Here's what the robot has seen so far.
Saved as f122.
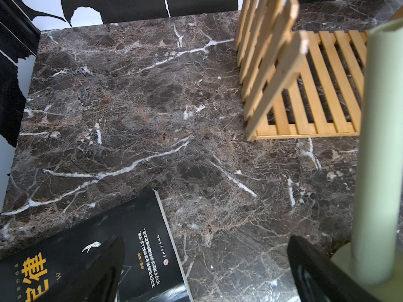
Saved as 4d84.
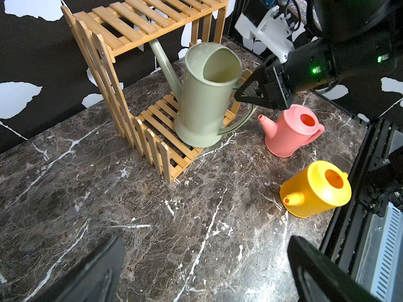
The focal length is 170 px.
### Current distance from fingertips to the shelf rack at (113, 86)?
The gap is 283 mm.

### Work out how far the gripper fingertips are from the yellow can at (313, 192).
Around 339 mm to the yellow can at (313, 192).

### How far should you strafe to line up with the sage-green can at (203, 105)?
Best guess: 4 mm to the left.

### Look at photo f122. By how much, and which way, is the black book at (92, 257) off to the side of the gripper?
It comes to 50 mm to the left.

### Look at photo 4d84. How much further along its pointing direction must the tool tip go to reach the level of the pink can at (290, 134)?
Approximately 345 mm.

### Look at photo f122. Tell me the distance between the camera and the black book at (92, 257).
I'd estimate 76 mm.

